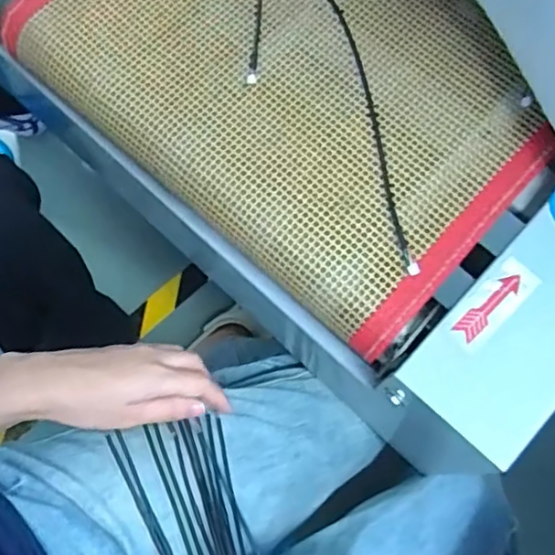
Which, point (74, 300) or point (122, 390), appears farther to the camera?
point (74, 300)

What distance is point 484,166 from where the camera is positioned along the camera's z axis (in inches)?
17.94

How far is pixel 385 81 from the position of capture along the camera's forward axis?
1.567 ft

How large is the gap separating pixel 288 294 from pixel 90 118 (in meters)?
0.207

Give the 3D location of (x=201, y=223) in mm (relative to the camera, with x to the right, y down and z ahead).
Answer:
(-58, -41, 473)

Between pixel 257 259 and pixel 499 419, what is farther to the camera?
pixel 257 259

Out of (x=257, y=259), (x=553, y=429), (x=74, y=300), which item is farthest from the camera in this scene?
(x=553, y=429)

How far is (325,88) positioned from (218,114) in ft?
0.271

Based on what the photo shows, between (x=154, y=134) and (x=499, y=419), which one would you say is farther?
(x=154, y=134)

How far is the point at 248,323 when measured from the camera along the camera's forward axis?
91.8 cm

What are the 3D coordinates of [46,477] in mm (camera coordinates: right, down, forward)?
(-166, 143, 433)

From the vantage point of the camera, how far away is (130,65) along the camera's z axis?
0.474 metres

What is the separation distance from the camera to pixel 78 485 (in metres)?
0.436

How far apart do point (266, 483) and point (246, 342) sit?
0.301 meters

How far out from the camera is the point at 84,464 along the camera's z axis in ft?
1.481

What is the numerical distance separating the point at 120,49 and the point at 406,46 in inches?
8.81

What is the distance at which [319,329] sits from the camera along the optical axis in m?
0.467

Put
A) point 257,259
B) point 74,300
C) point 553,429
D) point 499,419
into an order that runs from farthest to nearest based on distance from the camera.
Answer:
point 553,429, point 74,300, point 257,259, point 499,419

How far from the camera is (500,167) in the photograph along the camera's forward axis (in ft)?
1.486

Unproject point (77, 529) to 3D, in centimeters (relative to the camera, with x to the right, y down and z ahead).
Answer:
(-13.7, 17.3, 41.6)

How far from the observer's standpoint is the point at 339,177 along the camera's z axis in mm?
447

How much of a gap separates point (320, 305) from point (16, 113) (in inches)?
29.76

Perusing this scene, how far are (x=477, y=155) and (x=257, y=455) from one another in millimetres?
286
